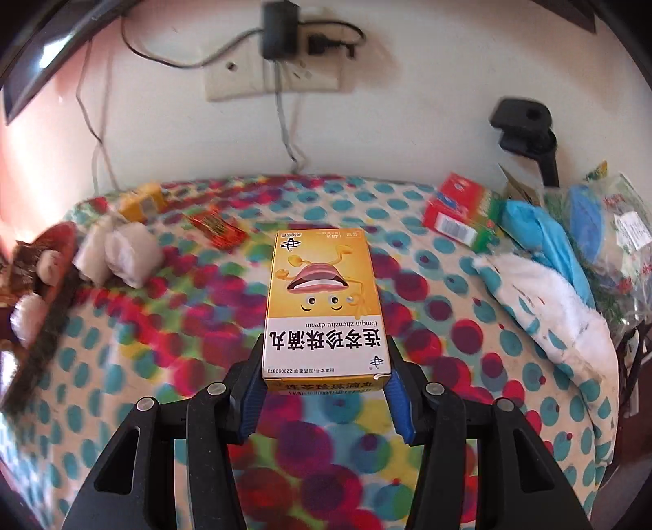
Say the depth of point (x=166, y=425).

6.0 centimeters

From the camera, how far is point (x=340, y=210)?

25.9 centimeters

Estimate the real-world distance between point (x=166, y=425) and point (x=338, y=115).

32.4 centimeters

